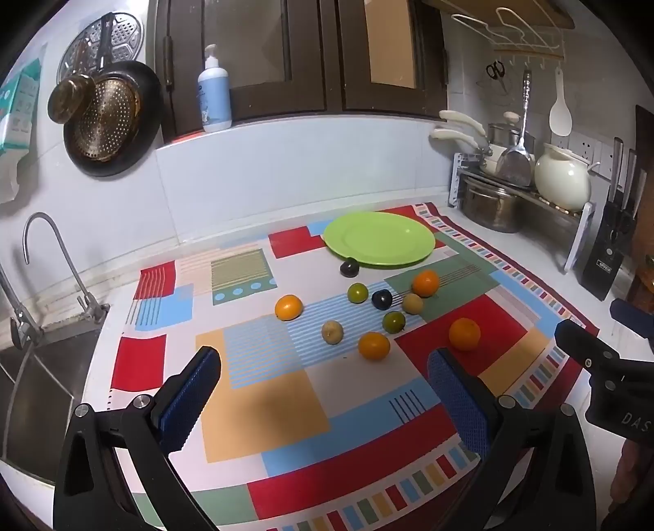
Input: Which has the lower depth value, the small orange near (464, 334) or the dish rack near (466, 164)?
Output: The small orange
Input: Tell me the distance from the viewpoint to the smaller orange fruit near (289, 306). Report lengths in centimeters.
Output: About 31 cm
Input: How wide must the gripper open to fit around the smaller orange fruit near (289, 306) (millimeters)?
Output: About 37 mm
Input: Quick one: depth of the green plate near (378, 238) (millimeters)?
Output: About 485 mm
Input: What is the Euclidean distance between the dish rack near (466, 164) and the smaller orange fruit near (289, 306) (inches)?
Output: About 24 in
